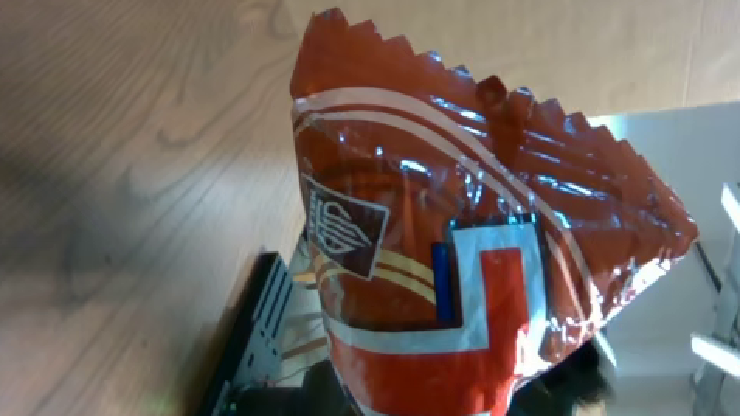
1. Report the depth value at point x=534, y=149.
approximately 6.5 cm
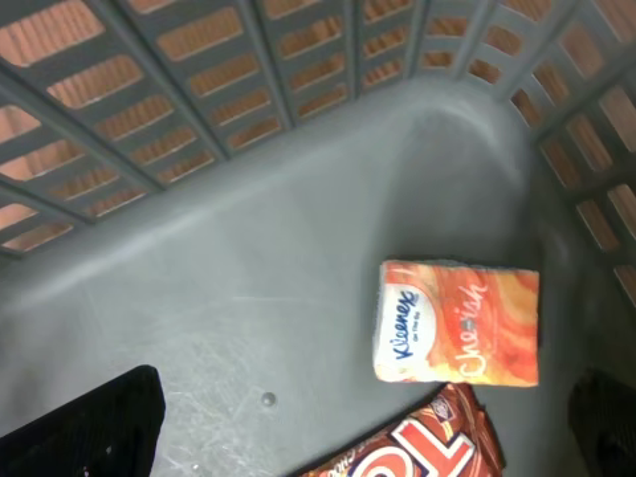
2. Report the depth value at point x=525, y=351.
approximately 18.4 cm
